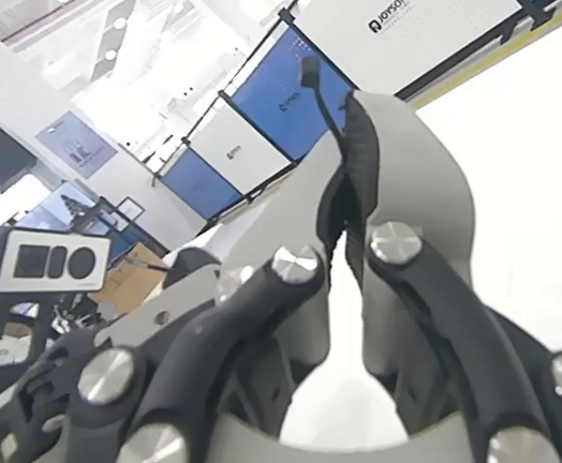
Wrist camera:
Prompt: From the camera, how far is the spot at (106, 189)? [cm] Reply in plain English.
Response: 514.9cm or so.

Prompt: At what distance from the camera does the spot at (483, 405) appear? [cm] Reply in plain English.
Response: About 6.5cm.

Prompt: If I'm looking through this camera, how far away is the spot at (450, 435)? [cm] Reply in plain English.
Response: The spot at (450, 435) sits about 6.5cm away.

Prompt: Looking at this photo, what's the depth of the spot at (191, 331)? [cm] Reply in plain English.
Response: About 8.4cm.

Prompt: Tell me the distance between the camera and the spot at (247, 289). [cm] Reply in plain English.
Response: The depth is 8.9cm.

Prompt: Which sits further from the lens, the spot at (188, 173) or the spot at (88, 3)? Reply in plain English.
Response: The spot at (88, 3), it's more distant.

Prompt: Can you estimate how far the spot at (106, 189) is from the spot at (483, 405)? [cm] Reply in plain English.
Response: Just about 538.0cm.

